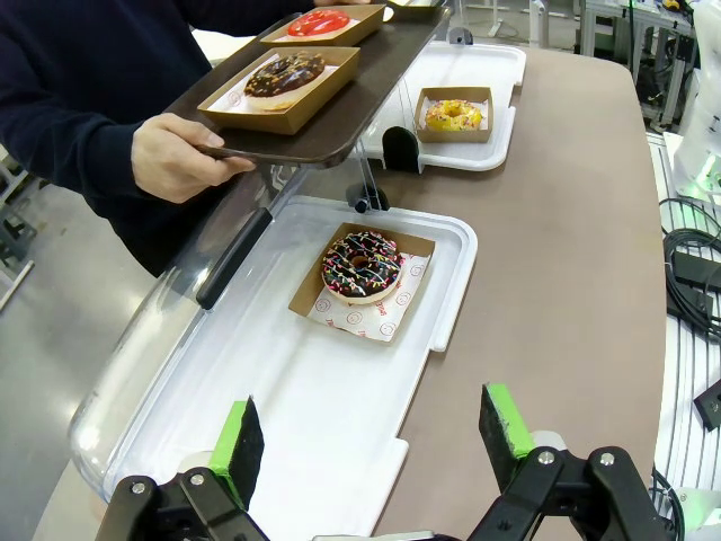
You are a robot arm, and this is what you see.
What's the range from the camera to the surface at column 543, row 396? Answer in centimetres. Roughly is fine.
38 centimetres

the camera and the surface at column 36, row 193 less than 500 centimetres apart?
yep

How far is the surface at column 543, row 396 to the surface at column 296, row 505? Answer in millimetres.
270 millimetres

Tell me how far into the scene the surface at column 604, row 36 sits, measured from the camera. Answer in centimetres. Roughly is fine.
186 centimetres

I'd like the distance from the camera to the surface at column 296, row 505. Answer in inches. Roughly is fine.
14 inches

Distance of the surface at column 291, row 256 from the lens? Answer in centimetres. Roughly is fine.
54 centimetres

